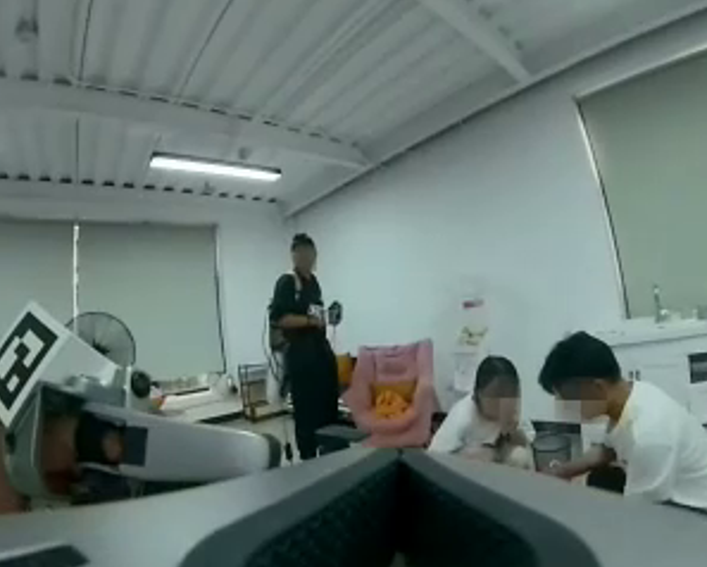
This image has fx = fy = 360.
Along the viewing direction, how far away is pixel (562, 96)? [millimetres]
Pixel (562, 96) has a depth from the camera of 2501 mm.
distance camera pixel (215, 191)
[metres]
From the viewpoint of this photo, pixel (215, 191) is 4.683 m away.
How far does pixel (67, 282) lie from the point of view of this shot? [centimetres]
Pixel (67, 282) appears at a camera distance of 375.2 cm.
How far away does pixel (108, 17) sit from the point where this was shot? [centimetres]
The depth of pixel (108, 17) is 163.7 cm.
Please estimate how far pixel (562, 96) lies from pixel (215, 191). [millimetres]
Pixel (215, 191) lies at a distance from pixel (562, 96) of about 4275 mm.
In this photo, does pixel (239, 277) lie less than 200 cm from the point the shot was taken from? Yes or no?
no
